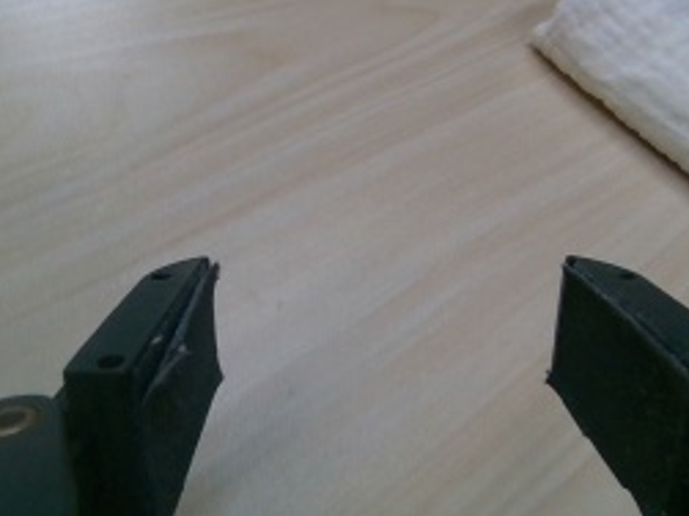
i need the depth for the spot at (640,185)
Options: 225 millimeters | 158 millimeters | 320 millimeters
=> 225 millimeters
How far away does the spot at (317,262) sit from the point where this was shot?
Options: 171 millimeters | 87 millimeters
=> 171 millimeters
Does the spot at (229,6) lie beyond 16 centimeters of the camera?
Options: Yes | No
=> Yes
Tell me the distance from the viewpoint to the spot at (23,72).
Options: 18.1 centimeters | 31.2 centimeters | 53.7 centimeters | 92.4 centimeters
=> 18.1 centimeters
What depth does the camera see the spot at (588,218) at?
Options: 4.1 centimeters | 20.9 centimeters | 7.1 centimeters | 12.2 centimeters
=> 20.9 centimeters
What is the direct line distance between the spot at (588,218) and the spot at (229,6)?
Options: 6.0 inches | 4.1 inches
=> 6.0 inches
